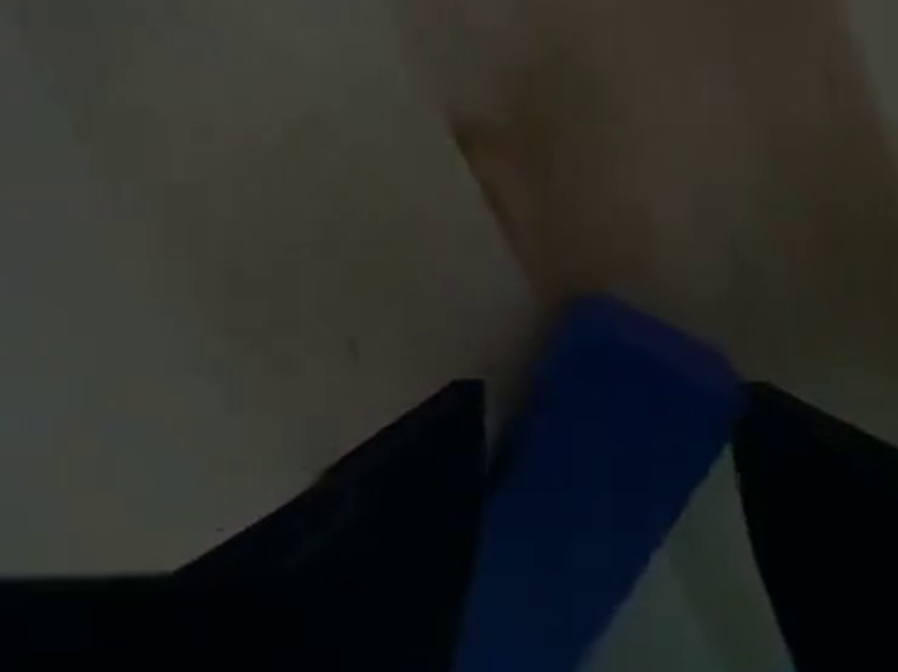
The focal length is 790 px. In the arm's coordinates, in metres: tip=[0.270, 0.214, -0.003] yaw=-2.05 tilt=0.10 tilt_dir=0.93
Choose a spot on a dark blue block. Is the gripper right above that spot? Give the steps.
Dark blue block: at (612, 428)
Going straight down, the gripper lands at: (614, 407)
Offset right in the image: about 0.000 m
Offset up in the image: about 0.003 m
Image right, in the arm's axes = (cos(yaw), sin(yaw)) = (cos(-2.05), sin(-2.05)) = (-0.461, -0.887)
Image up, in the arm's axes = (-sin(yaw), cos(yaw)) = (0.887, -0.461)
Move = offset right * image right + offset up * image up = 0.000 * (-0.461, -0.887) + 0.003 * (0.887, -0.461) = (0.003, -0.001) m
New position = tip + move = (0.270, 0.214) + (0.003, -0.001) = (0.273, 0.213) m
Length of the move = sqrt(0.003^2 + (-0.001)^2) = 0.003 m
Lined up (within 0.02 m)? 0.003 < 0.02, so yes
